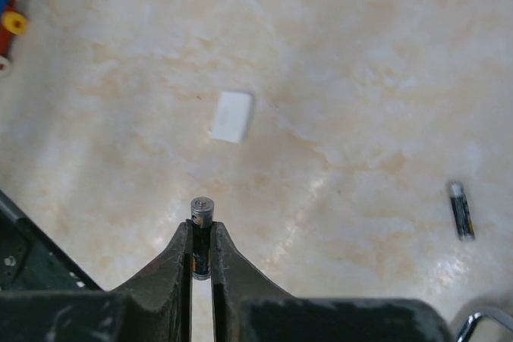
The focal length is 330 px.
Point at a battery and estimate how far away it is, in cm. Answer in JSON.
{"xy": [457, 191], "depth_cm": 24.0}
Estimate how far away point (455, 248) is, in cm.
24.6
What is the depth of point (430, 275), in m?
0.252
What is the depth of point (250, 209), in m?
0.316
